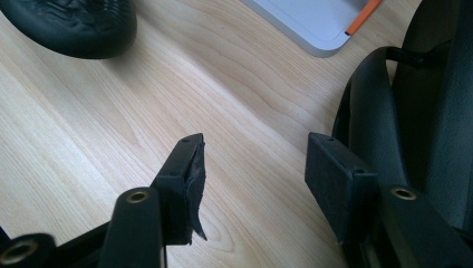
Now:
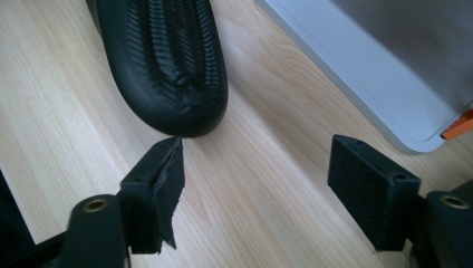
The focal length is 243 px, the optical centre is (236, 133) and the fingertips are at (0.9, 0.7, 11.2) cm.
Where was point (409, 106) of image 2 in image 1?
[316, 12]
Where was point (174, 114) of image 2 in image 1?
[65, 31]
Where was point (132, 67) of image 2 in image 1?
out of view
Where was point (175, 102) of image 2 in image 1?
[64, 19]
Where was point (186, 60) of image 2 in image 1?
out of view
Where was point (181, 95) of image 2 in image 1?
[70, 14]
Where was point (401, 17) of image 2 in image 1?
out of view
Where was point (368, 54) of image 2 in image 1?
out of view
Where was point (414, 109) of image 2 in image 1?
[320, 14]
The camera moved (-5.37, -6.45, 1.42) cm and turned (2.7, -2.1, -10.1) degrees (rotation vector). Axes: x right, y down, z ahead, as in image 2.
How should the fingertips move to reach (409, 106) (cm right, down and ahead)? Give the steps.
Match in image 1: (316, 12)
Lens distortion: small
Without the rotation = (316, 12) rotated by (-2.7, 2.1, 10.1) degrees = (343, 41)
Shift in x = 343 - 409 = -66 px
Pixels from centre = 343 - 236 = 107 px
Depth = (focal length × move right - pixels from centre × move ahead) / shift = (243 × (-5.37) - 107 × 1.42) / (-66) = (-1304.91 - 151.94) / (-66) = -1456.85 / (-66) = 22.1 cm
Right of the camera ≈ 16.0 cm
Down from the camera ≈ -2.5 cm
From the fingertips = (right, down, depth) - fingertips = (16.0, -2.5, 22.1) - (0.9, 0.7, 11.2) = (15.1, -3.2, 10.9) cm
Is that point where the fingertips would close? no
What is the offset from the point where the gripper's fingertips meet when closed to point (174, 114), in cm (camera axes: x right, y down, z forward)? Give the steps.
Match in image 1: (65, 31)
Lens distortion: small
Without the rotation = (65, 31) rotated by (-2.7, 2.1, 10.1) degrees = (100, 20)
Shift in y = 20 - 114 = -94 px
Pixels from centre = 20 - 133 = -113 px
Depth = (focal length × move down - pixels from centre × move ahead) / shift = (243 × (-6.45) - (-113) × 1.42) / (-94) = (-1567.35 - (-160.46)) / (-94) = -1406.89 / (-94) = 15.0 cm
Right of the camera = (x - centre x) × depth / focal length = (174 - 236) × 15.0 / 243 = -3.8 cm
Down from the camera = (y - centre y) × depth / focal length = (114 - 133) × 15.0 / 243 = -1.2 cm
From the fingertips = (right, down, depth) - fingertips = (-3.8, -1.2, 15.0) - (0.9, 0.7, 11.2) = (-4.7, -1.9, 3.8) cm
Is that point where the fingertips would close? no
